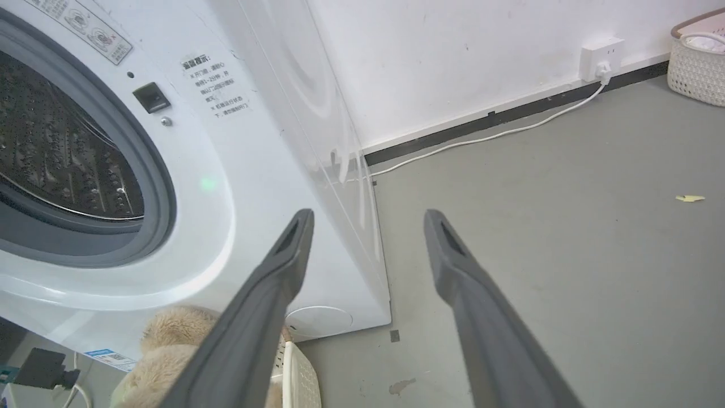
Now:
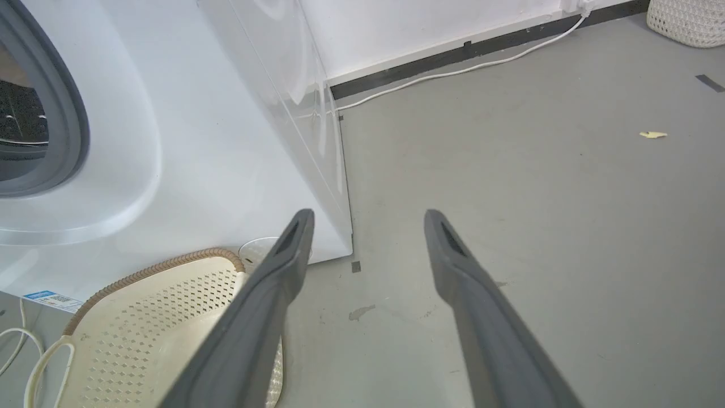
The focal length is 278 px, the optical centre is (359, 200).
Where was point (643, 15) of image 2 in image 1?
[663, 78]
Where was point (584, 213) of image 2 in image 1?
[628, 282]
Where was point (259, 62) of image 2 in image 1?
[318, 163]
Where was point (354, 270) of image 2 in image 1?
[393, 339]
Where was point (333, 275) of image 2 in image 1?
[372, 343]
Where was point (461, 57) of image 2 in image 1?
[487, 125]
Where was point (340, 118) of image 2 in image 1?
[373, 183]
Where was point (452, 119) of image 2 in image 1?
[482, 185]
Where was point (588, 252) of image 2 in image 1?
[636, 325]
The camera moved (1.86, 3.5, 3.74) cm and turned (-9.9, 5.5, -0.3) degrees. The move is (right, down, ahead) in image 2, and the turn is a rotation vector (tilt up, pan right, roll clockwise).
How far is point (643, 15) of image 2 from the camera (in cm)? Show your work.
Match in image 1: (663, 78)
Lens distortion: too large to triangulate
Depth by eye ≈ 69.9 cm
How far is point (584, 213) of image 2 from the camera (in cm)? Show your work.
Match in image 1: (628, 282)
Lens distortion: too large to triangulate
Depth by eye ≈ 45.1 cm
